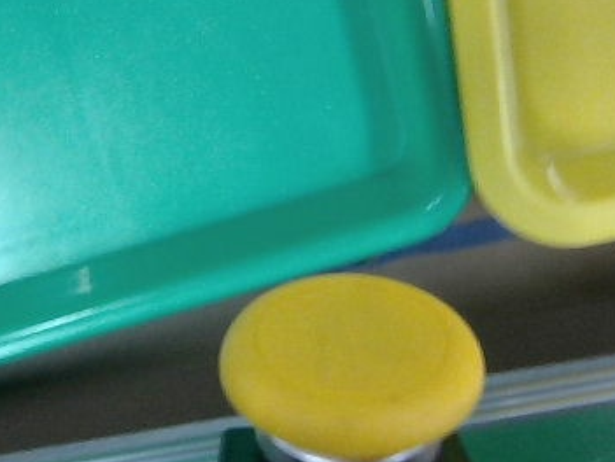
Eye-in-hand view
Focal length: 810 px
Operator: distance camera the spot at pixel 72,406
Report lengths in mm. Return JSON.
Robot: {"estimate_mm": 308}
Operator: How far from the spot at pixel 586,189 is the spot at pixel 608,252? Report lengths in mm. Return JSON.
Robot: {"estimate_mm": 43}
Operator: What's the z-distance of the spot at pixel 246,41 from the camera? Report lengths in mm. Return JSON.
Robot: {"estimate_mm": 275}
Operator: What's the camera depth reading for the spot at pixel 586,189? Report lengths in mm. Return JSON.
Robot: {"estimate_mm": 277}
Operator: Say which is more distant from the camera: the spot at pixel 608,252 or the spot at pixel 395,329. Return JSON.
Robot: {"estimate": "spot at pixel 608,252"}
